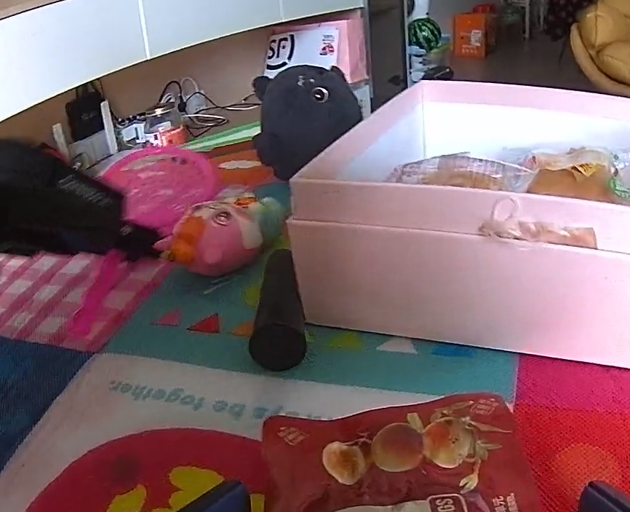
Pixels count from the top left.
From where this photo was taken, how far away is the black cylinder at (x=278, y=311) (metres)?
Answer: 0.220 m
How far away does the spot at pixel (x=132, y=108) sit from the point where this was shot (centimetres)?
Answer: 155.2 cm
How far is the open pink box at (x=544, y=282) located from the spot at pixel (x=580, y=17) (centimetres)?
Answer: 177.5 cm
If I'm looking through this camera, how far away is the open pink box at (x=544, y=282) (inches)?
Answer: 7.3 in
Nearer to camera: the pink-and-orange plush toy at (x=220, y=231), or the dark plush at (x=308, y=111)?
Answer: the pink-and-orange plush toy
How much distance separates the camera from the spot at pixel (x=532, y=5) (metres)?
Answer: 4.482 m
